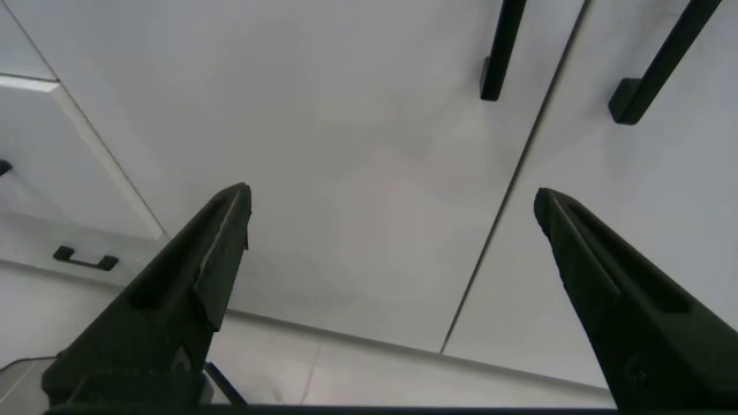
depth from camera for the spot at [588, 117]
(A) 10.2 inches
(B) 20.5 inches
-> (A) 10.2 inches
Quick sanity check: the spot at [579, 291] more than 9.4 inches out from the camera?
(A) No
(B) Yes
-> (A) No
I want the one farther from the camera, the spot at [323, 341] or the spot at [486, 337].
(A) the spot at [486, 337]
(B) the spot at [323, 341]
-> (B) the spot at [323, 341]
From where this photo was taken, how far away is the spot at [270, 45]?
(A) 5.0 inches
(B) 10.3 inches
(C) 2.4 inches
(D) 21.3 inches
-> (B) 10.3 inches
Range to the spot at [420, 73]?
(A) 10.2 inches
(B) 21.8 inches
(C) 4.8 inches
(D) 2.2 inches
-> (A) 10.2 inches
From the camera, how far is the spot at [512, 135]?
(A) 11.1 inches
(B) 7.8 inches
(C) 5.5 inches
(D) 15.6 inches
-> (A) 11.1 inches
